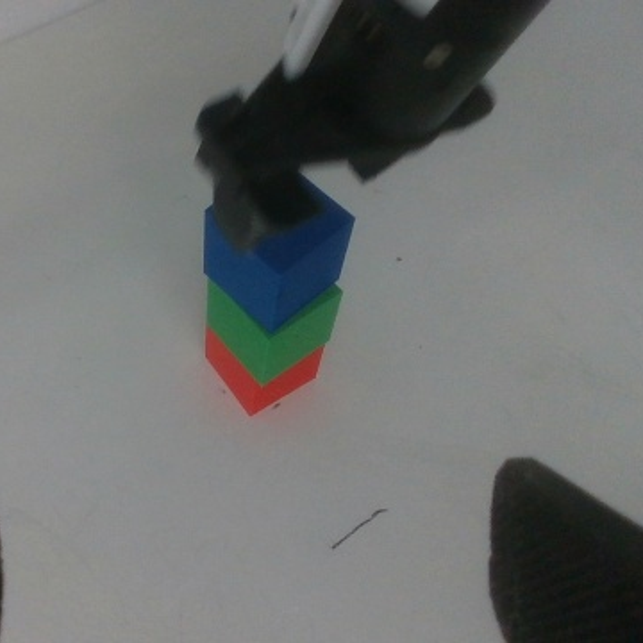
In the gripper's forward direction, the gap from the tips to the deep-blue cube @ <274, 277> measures 0.240 metres.
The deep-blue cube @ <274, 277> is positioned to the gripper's right.
